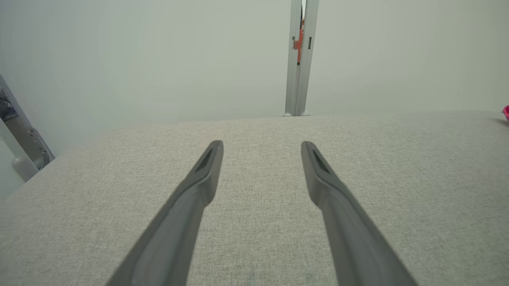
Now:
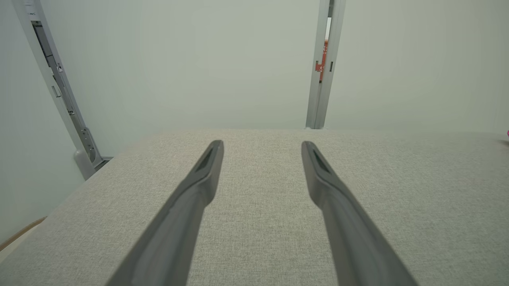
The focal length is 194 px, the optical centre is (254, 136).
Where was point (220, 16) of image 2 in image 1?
out of view
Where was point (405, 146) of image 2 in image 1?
[396, 132]
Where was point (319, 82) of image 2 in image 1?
[297, 63]
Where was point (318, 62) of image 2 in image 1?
[295, 38]
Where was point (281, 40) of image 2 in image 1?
[251, 13]
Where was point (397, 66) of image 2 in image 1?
[382, 40]
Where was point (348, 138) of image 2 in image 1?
[330, 126]
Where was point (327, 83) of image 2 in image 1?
[306, 64]
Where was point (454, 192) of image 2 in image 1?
[461, 190]
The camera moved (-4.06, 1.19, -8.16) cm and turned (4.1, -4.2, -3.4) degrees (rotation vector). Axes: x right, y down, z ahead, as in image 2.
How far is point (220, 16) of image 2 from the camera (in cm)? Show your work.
Same point in image 1: out of view, so can't triangulate
Estimated depth ≈ 64.1 cm
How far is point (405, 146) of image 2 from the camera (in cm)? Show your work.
Same point in image 1: (396, 132)
Lens distortion: small
Without the rotation = (396, 132) rotated by (-4.1, 4.2, 3.4) degrees = (419, 155)
Parallax in x = 419 - 405 = 14 px
Pixels from centre = 419 - 254 = 165 px
Depth = (focal length * move right - pixels from centre * move ahead) / parallax = (194 * (-4.06) - 165 * (-8.16)) / 14 = (-787.64 - (-1346.4)) / 14 = 558.76 / 14 = 39.9 cm
